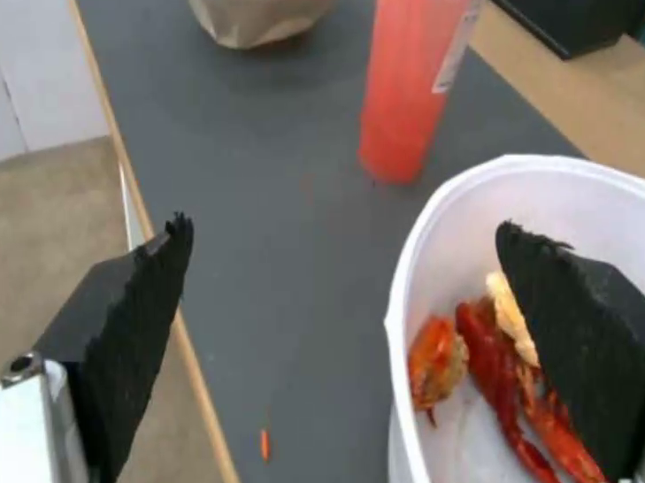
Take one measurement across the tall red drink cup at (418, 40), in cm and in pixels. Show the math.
Actual size ≈ 6.4 cm
Edges: (374, 24), (462, 57)
Size in the image = √((462 - 374)² + (57 - 24)²) = 94 px
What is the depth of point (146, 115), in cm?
38.9
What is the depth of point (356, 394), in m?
0.275
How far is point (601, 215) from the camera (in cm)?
25.3
